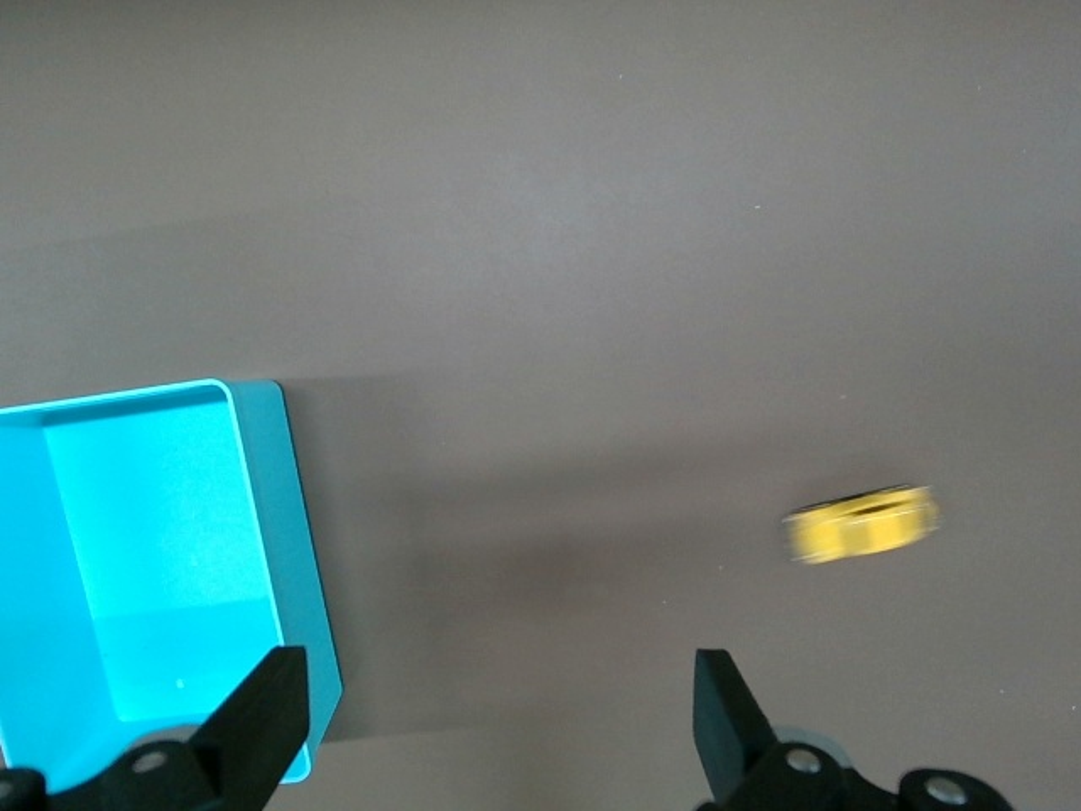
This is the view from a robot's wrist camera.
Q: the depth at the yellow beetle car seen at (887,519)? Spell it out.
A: five hundred forty-three millimetres
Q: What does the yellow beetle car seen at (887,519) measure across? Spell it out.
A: fifty millimetres
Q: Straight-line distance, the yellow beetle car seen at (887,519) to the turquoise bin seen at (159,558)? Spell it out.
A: six hundred forty-three millimetres
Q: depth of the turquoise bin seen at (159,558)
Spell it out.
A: five hundred ninety-five millimetres
